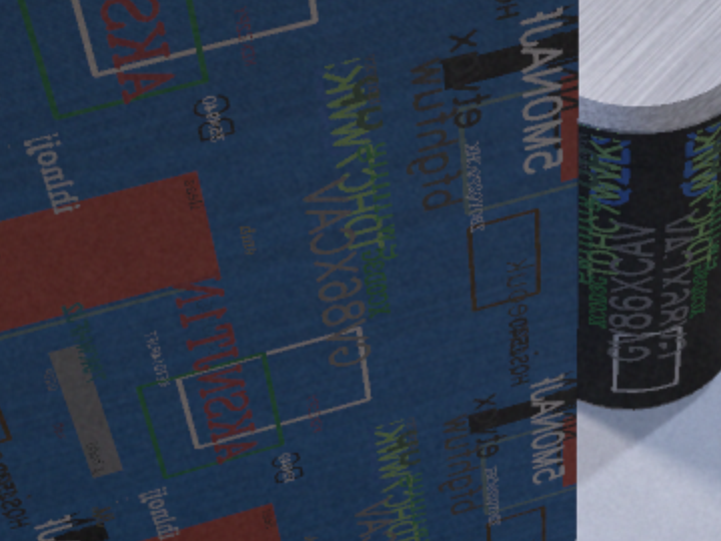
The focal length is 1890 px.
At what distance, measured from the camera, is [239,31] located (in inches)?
10.98

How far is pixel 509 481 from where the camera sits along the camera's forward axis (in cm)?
39.3

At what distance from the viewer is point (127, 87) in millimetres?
281

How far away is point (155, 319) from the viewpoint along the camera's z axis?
1.060ft

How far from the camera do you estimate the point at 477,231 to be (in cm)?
32.9

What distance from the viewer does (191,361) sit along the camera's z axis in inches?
13.16

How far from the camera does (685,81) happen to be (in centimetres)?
43.9

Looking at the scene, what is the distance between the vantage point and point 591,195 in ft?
1.500

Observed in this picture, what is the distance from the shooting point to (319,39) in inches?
11.20
